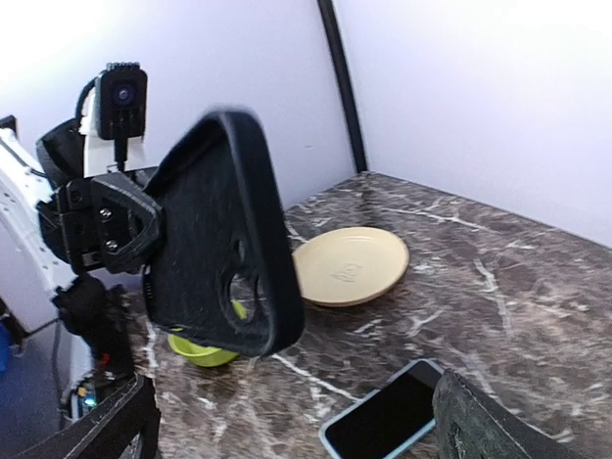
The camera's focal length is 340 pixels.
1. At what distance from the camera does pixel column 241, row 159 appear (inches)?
3.2 in
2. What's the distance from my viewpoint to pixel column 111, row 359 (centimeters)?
45.8 cm
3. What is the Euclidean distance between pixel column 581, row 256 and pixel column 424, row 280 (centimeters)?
28.0 cm
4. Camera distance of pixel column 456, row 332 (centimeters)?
38.9 cm
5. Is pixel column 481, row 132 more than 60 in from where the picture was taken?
no
